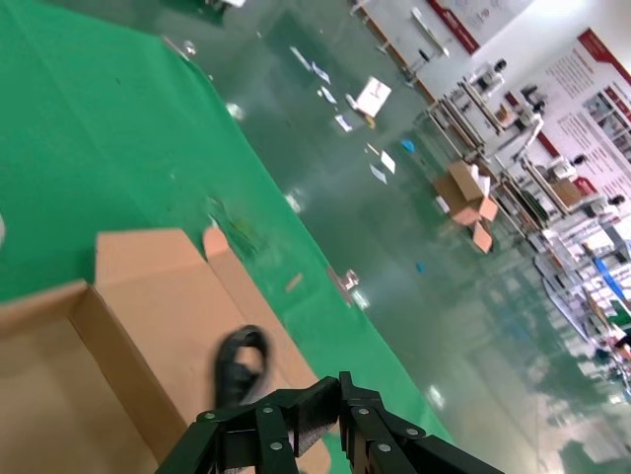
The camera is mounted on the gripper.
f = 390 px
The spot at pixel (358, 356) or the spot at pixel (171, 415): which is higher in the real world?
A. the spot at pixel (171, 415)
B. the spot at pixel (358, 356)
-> A
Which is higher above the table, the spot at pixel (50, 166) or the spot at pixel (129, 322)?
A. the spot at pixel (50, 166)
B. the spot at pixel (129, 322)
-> B
